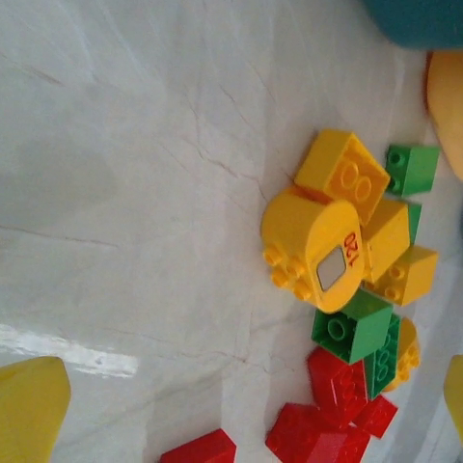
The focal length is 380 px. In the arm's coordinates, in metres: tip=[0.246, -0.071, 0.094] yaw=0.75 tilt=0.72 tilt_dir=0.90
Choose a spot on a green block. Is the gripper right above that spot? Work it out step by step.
Green block: at (353, 332)
Where the gripper would land: (122, 270)
Gap right in the image ≈ 0.125 m
Gap up in the image ≈ -0.073 m
Image right, in the arm's axes = (cos(yaw), sin(yaw)) = (cos(0.75), sin(0.75)) = (0.732, 0.682)
Image up, in the arm's axes = (-sin(yaw), cos(yaw)) = (-0.682, 0.732)
Move = gap right * image right + gap up * image up = 0.125 * (0.732, 0.682) + (-0.073) * (-0.682, 0.732) = (0.141, 0.032) m
New position = tip + move = (0.246, -0.071) + (0.141, 0.032) = (0.387, -0.039) m
Distance to move = sqrt(0.141^2 + 0.032^2) = 0.145 m
Lined up (within 0.02 m)? 0.145 >= 0.02, so no
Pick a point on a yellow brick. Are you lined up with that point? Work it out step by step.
Yellow brick: at (339, 169)
Where the gripper would land: (122, 270)
Gap right in the image ≈ 0.103 m
Gap up in the image ≈ 0.030 m
Image right, in the arm's axes = (cos(yaw), sin(yaw)) = (cos(0.75), sin(0.75)) = (0.732, 0.682)
Image up, in the arm's axes = (-sin(yaw), cos(yaw)) = (-0.682, 0.732)
Move = gap right * image right + gap up * image up = 0.103 * (0.732, 0.682) + 0.030 * (-0.682, 0.732) = (0.055, 0.092) m
New position = tip + move = (0.246, -0.071) + (0.055, 0.092) = (0.301, 0.021) m
Distance to move = sqrt(0.055^2 + 0.092^2) = 0.107 m
Lined up (within 0.02 m)? 0.107 >= 0.02, so no
